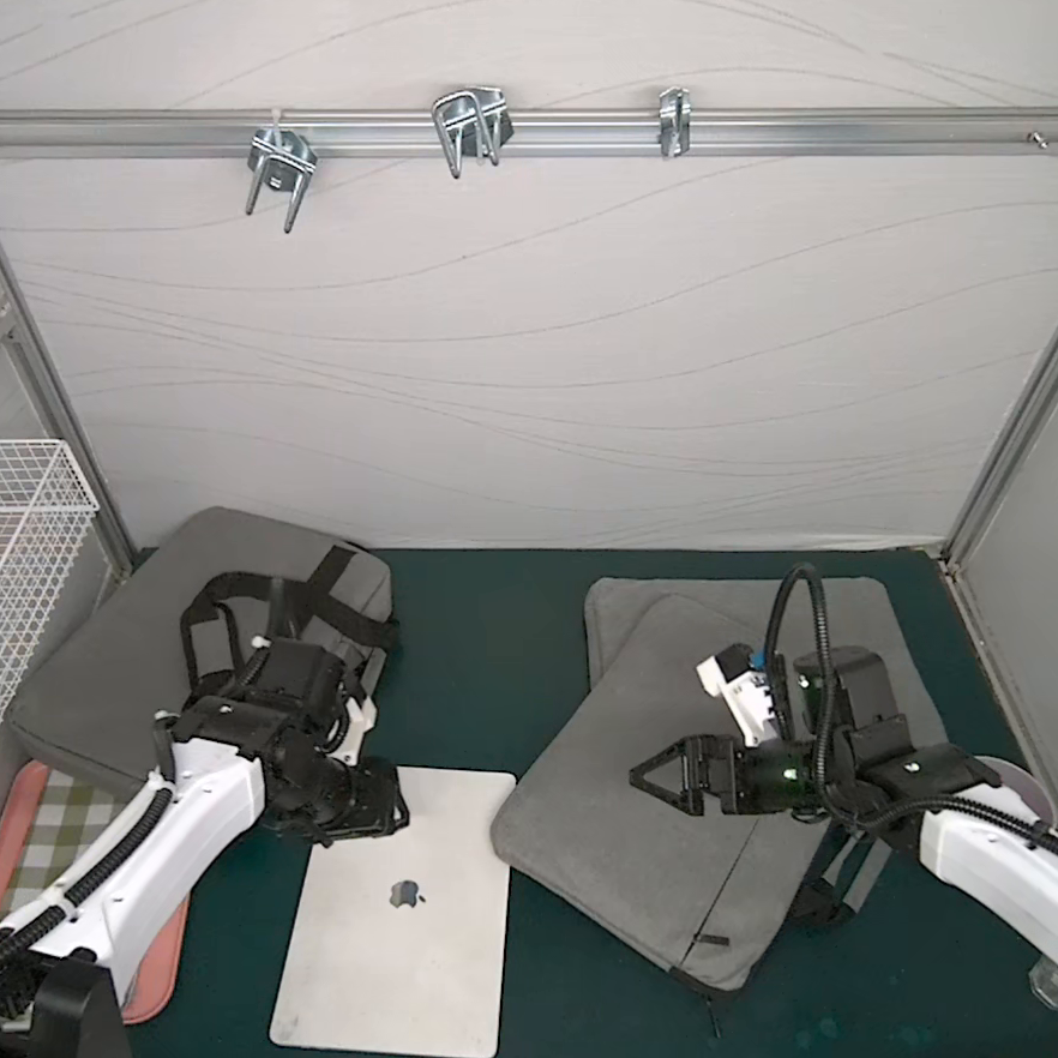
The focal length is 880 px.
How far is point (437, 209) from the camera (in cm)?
89.2
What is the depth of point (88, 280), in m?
0.948
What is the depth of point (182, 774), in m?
0.559
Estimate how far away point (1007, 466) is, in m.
1.130
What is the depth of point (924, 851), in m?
0.591
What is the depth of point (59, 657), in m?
1.048
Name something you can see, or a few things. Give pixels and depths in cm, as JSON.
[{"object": "metal hook small", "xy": [673, 131], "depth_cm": 79.7}]
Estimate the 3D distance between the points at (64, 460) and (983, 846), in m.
0.781
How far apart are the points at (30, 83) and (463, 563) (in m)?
0.652
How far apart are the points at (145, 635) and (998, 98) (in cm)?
107.7
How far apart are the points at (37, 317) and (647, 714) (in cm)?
82.3
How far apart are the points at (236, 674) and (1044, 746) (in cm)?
99.6
